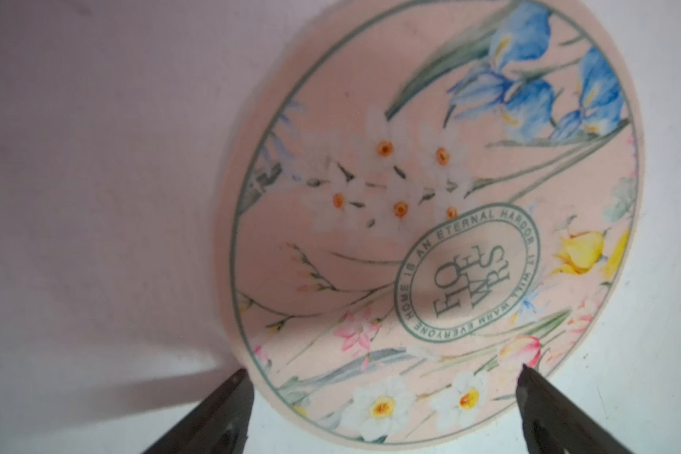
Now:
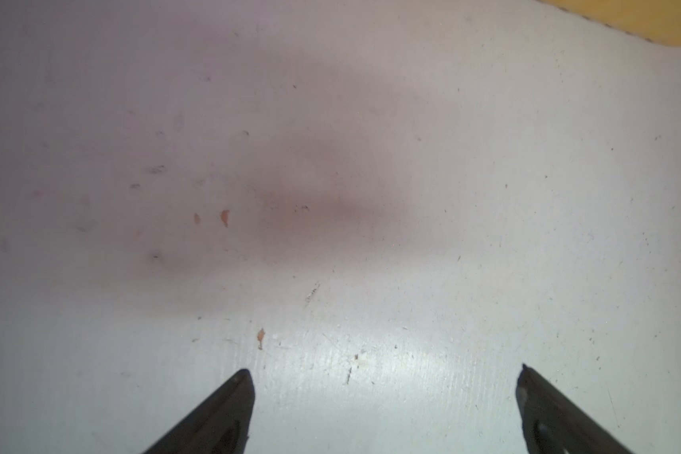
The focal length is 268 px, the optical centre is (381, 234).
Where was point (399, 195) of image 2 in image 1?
[98, 181]
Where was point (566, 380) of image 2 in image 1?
hidden
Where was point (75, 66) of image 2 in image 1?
out of view
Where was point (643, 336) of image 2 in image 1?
[666, 313]
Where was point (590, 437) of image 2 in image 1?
on the gripper
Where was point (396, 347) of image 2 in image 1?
hidden
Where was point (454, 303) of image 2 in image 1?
[315, 350]
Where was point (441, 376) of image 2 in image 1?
[316, 445]
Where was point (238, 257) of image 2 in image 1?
out of view
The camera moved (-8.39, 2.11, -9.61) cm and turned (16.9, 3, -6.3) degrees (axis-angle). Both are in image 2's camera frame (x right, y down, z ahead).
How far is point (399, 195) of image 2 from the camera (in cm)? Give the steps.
In image 1: (98, 181)
Lens distortion: small
With the camera's turn undone = (98, 181) rotated by (-16.9, -3, 6.3) degrees = (80, 228)
Disparity in x = 80 − 399 = -319 px
Pixels from centre = 80 − 381 = -301 px
Depth = (focal length × move right − pixels from centre × move ahead) / disparity = (268 × (-8.39) − (-301) × (-9.61)) / (-319) = (-2248.52 − 2892.61) / (-319) = -5141.13 / (-319) = 16.1 cm
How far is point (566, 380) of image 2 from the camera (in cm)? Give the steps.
In image 1: hidden, so can't triangulate
Depth ≈ 21.7 cm
